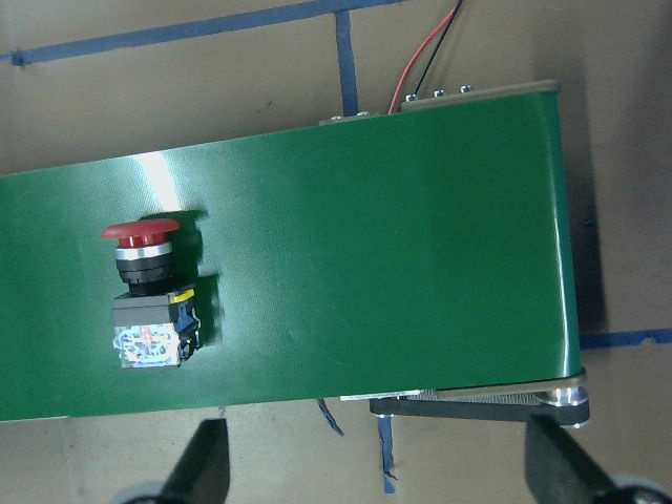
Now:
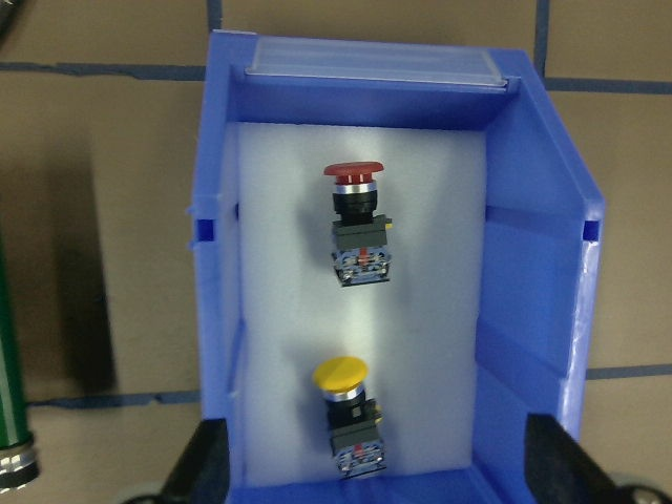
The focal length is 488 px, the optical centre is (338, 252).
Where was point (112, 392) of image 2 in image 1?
[600, 330]
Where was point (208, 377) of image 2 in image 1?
out of view
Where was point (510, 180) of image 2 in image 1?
out of view
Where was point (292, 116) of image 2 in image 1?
out of view
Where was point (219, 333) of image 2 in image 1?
out of view
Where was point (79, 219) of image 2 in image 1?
[568, 132]
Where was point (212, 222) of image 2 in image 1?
out of view
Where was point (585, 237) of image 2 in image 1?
out of view
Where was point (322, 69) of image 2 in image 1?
out of view
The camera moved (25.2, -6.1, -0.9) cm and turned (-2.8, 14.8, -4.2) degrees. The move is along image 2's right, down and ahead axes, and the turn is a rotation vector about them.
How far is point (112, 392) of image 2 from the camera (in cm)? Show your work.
Match in image 1: (600, 330)
Lens distortion: small
Corrected for the turn = (600, 330) rotated by (2.8, -14.8, 4.2) degrees = (449, 312)
Shift in x = 449 - 112 = 337 px
Pixels from centre = 449 - 338 = 111 px
Depth = (focal length * move right - pixels from centre * move ahead) / shift = (488 * 25.2 - 111 * (-0.9)) / 337 = (12297.6 - (-99.9)) / 337 = 12397.5 / 337 = 36.8 cm
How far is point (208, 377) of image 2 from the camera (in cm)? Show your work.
Match in image 1: out of view, so can't triangulate
Estimated depth: about 23.0 cm
